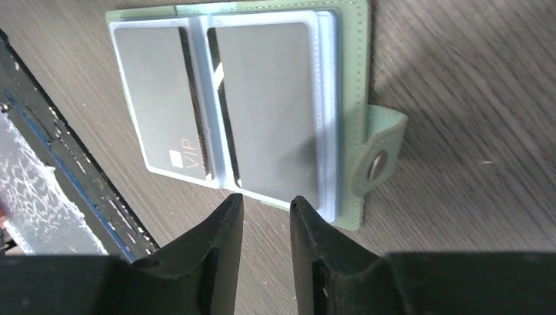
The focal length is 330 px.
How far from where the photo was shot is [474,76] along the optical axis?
11.0 centimetres

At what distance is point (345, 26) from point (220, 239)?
86 mm

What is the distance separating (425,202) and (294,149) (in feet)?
0.196

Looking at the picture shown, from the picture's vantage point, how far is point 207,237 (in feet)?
0.304

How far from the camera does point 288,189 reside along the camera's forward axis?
0.542ft

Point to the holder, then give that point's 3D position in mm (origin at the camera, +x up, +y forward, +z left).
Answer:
(353, 73), at (32, 127, -29)

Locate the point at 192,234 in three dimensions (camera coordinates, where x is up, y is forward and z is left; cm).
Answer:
(-2.2, 9.6, 2.5)

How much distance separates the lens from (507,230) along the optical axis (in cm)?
12.4

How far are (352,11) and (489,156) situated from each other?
0.070 m

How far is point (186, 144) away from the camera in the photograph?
0.622 ft

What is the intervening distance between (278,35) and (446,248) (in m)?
0.113

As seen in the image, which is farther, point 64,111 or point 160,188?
point 64,111

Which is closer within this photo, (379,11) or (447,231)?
(379,11)

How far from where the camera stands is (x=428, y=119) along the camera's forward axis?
0.124m

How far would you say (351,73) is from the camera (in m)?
0.128

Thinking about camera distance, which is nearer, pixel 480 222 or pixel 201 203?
pixel 480 222

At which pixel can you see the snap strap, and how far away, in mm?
[376,166], 102 mm

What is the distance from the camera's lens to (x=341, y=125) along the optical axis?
138mm

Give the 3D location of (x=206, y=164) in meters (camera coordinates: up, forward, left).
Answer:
(-0.004, 0.189, 0.041)
